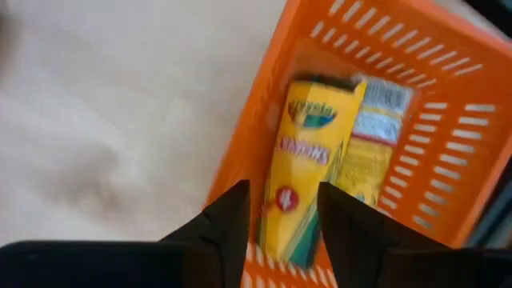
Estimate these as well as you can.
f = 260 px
> Which way, and how far, should the hand shift sideways to be centered on the orange basket at 384,96? In inches, please. Just the number. Count right as positive.
+3
> State the distance between the gripper fingertips and the crayon pack at 308,161. In inches, please. Just the number.
2
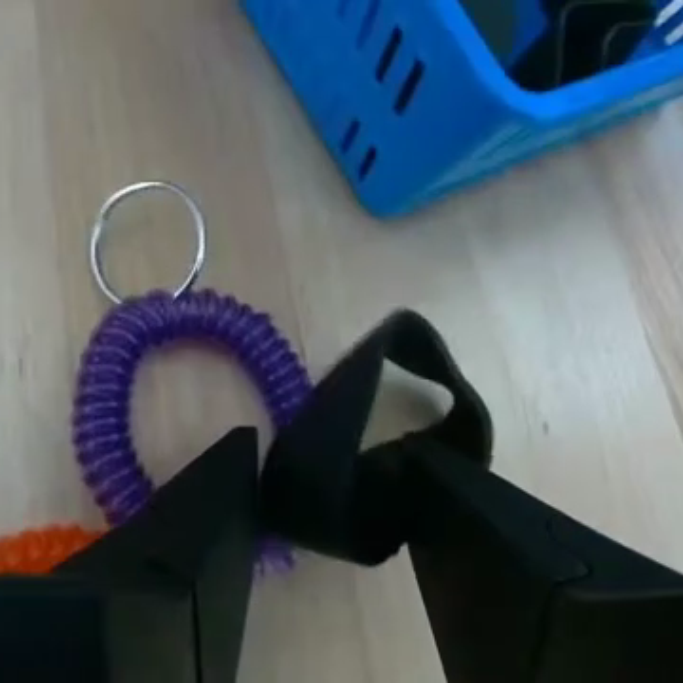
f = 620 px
> Which way, and how far, should the hand shift sideways to be centered on the orange coil at 25,553? In inches, please. Just the number. Count right as positive.
-2
